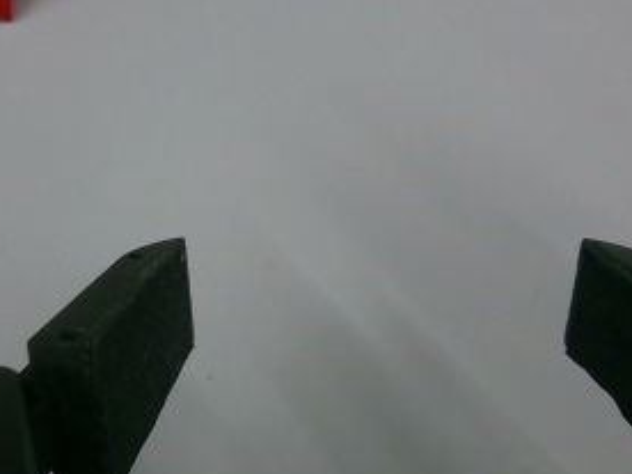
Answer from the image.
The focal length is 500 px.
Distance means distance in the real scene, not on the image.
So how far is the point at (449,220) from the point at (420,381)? That's roughly 5.3 centimeters.
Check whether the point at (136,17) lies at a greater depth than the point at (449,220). yes
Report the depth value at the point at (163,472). 11.7 centimeters from the camera.
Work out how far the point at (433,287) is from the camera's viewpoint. Around 14.7 centimeters.
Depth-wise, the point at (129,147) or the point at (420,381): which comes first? Should be the point at (420,381).
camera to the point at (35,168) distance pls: 15.7 centimeters.
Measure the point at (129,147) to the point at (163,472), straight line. Close to 9.9 centimeters.
